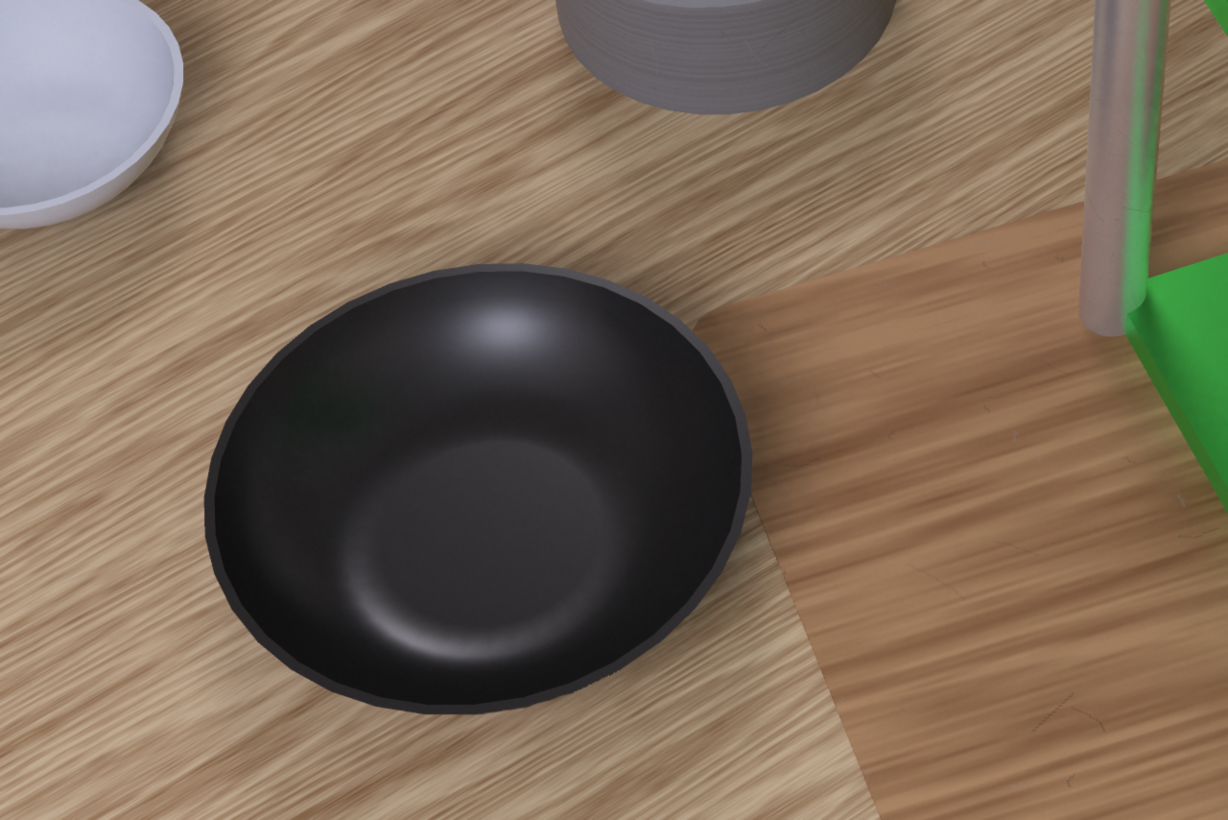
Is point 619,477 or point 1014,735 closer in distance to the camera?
point 1014,735

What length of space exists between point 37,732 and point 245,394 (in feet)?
0.367

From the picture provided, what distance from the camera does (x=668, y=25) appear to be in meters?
0.852

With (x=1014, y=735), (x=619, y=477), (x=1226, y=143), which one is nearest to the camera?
(x=1014, y=735)

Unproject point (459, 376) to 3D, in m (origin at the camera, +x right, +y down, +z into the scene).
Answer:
(-0.046, -0.010, 0.814)

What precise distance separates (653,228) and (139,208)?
0.550 feet

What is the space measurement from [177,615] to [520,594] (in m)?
0.100

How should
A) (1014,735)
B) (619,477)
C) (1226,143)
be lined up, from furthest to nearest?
(1226,143) > (619,477) > (1014,735)

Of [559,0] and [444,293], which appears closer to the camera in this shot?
[444,293]

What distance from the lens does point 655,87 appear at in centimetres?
87.8

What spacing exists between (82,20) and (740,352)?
0.256 meters

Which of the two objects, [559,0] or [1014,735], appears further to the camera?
[559,0]

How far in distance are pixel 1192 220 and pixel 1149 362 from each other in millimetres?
62

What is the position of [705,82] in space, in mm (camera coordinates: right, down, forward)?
(29, -104, 869)

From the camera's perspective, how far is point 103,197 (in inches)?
33.66

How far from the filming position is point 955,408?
0.799m

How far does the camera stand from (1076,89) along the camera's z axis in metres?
0.871

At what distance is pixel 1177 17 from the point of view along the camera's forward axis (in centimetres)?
88.6

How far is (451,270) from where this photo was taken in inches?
31.90

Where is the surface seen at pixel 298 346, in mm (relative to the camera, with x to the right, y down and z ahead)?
(-92, -19, 799)

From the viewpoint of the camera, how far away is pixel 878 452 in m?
0.792

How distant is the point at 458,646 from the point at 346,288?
0.466 ft

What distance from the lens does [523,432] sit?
80.6cm
